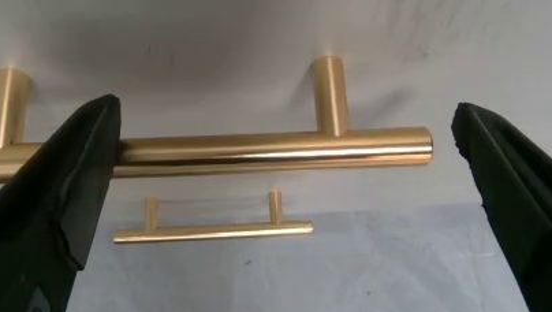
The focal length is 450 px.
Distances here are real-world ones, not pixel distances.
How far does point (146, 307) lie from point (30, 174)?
45.5 cm

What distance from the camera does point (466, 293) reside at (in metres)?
0.55

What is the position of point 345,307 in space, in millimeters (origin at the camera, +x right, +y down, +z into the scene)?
(79, 173, 530)

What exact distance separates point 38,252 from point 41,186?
1.4cm

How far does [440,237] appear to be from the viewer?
56.4 cm

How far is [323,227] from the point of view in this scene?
1.807ft

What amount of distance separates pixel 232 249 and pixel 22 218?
0.45 m

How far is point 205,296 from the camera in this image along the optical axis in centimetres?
51.8

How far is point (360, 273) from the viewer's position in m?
0.54

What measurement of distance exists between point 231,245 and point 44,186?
447mm

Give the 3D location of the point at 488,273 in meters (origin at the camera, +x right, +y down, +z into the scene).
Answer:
(0.257, 0.141, 0.560)

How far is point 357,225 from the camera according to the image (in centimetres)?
55.7

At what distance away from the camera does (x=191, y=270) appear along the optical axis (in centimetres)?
52.4

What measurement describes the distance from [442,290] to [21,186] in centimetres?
54.1

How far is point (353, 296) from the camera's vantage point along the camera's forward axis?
53.4 centimetres

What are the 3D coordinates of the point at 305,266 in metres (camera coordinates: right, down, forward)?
(0.034, 0.129, 0.539)

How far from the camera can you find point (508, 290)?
0.56 m
